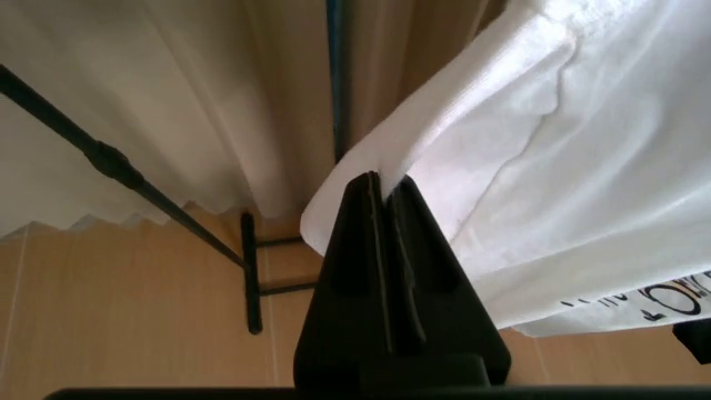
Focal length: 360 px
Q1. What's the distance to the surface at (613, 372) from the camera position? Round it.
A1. Roughly 1.13 metres

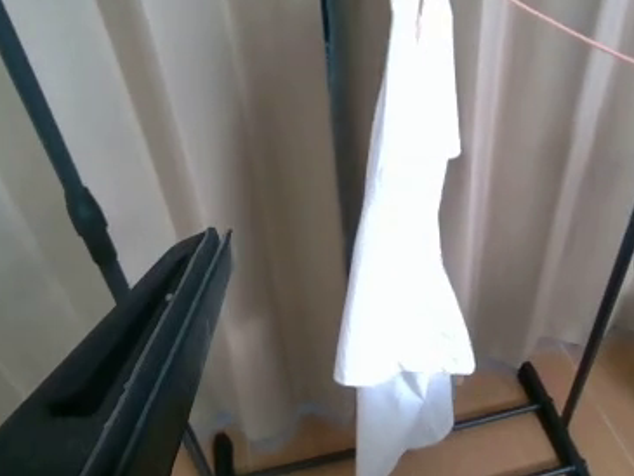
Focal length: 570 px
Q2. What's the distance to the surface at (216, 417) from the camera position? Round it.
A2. Roughly 1.34 metres

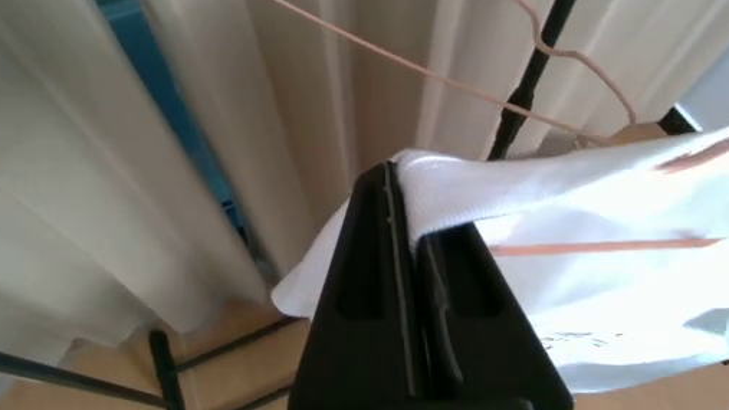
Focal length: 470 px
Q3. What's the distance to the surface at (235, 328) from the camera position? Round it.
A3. Roughly 1.30 metres

